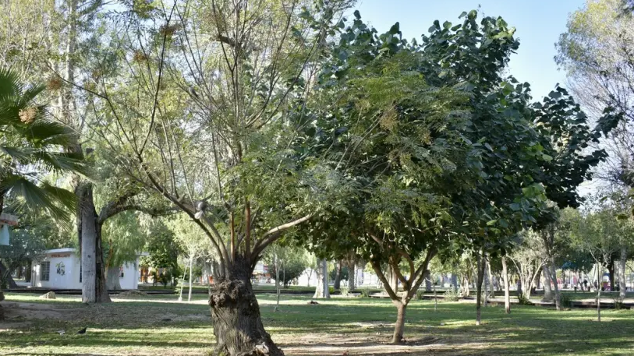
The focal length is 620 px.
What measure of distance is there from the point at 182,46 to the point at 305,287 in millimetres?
52340

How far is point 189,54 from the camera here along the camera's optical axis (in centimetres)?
1072

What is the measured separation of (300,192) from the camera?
8979 mm

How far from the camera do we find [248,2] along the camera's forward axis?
381 inches

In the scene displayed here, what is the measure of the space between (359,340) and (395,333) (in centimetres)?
97

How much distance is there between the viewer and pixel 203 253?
107ft

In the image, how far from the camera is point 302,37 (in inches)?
404

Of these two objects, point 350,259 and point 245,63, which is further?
point 350,259

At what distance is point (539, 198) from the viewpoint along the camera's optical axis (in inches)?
382

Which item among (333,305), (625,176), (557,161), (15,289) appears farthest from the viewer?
(15,289)

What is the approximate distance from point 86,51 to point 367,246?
6867 millimetres

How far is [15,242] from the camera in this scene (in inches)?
1721

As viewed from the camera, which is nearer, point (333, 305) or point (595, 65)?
point (595, 65)

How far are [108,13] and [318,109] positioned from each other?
12.7ft

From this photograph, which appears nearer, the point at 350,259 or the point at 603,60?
the point at 603,60

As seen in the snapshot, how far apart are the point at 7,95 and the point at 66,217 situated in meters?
2.43

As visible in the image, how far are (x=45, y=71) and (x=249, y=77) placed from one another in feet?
15.3

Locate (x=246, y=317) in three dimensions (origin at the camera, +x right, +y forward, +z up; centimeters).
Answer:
(-109, 949, -215)

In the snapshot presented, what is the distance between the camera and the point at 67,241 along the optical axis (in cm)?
4871

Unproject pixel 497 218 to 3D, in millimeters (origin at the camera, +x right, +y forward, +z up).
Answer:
(2980, 10274, -672)

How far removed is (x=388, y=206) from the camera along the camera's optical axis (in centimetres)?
884

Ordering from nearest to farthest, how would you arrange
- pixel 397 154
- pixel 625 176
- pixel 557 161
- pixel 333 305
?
pixel 397 154, pixel 557 161, pixel 625 176, pixel 333 305

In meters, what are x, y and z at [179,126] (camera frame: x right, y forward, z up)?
(-2.43, 10.95, 0.91)
